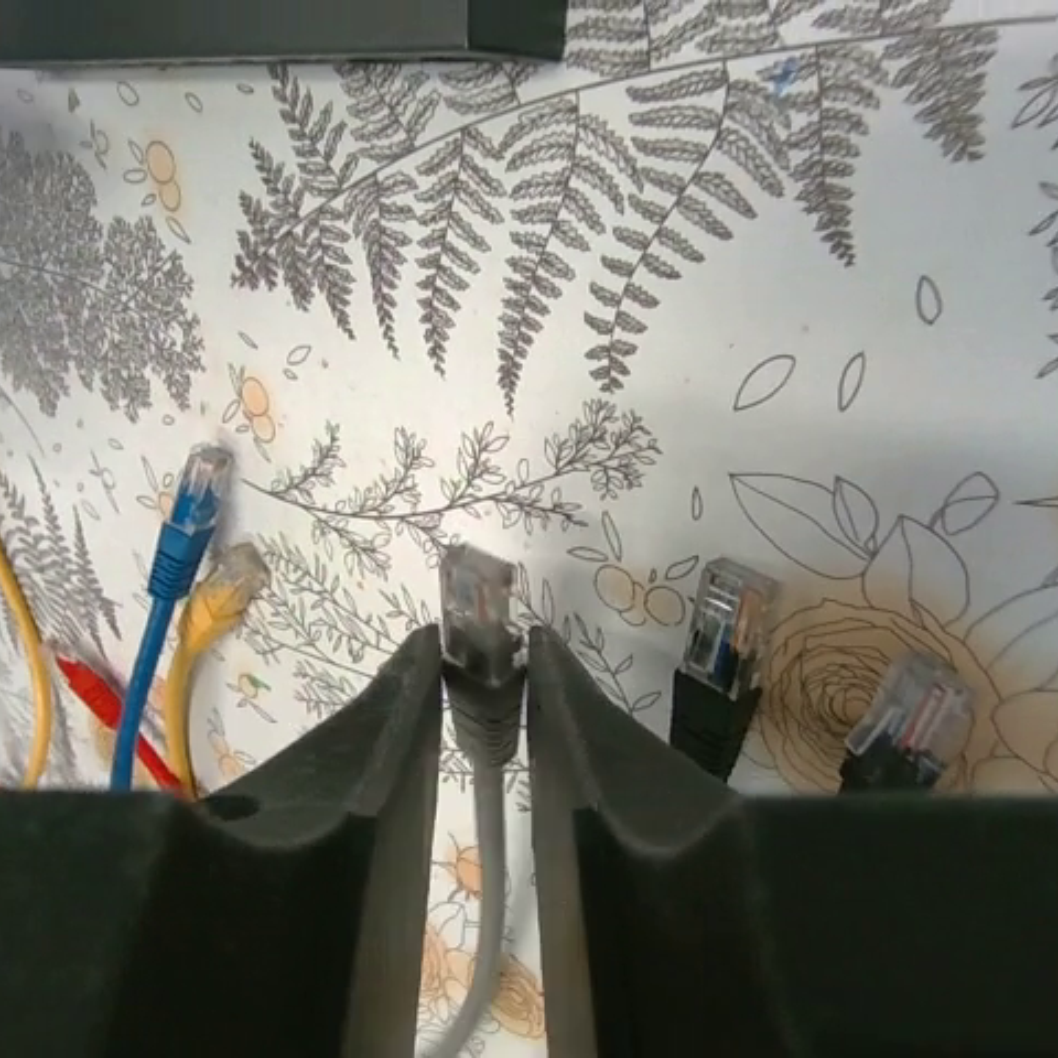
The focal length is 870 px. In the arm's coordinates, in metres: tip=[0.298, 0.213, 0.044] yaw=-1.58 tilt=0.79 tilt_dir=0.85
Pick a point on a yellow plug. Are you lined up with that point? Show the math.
Yellow plug: pixel (219, 600)
Going straight down, the gripper lands at: (484, 649)
Offset right in the image ≈ -0.115 m
Offset up in the image ≈ -0.034 m (as if seen from straight overhead; perspective puts the point's pixel above the landing spot)
Image right, in the arm's axes = (cos(yaw), sin(yaw)) = (cos(-1.58), sin(-1.58)) = (-0.009, -1.000)
Image up, in the arm's axes = (-sin(yaw), cos(yaw)) = (1.000, -0.009)
Move = offset right × image right + offset up × image up = -0.115 × (-0.009, -1.000) + (-0.034) × (1.000, -0.009) = (-0.033, 0.115) m
Goal = tip + move = (0.298, 0.213) + (-0.033, 0.115) = (0.265, 0.328) m
Length of the move = √((-0.033)² + 0.115²) = 0.120 m
Lined up (within 0.02 m)? 0.120 ≥ 0.02, so no
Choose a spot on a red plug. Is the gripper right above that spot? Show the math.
Red plug: pixel (91, 688)
Going straight down, the gripper lands at: (484, 649)
Offset right in the image ≈ -0.203 m
Offset up in the image ≈ -0.097 m
Image right, in the arm's axes = (cos(yaw), sin(yaw)) = (cos(-1.58), sin(-1.58)) = (-0.009, -1.000)
Image up, in the arm's axes = (-sin(yaw), cos(yaw)) = (1.000, -0.009)
Move = offset right × image right + offset up × image up = -0.203 × (-0.009, -1.000) + (-0.097) × (1.000, -0.009) = (-0.095, 0.204) m
Goal = tip + move = (0.298, 0.213) + (-0.095, 0.204) = (0.203, 0.417) m
Length of the move = √((-0.095)² + 0.204²) = 0.225 m
Lined up (within 0.02 m)? 0.225 ≥ 0.02, so no
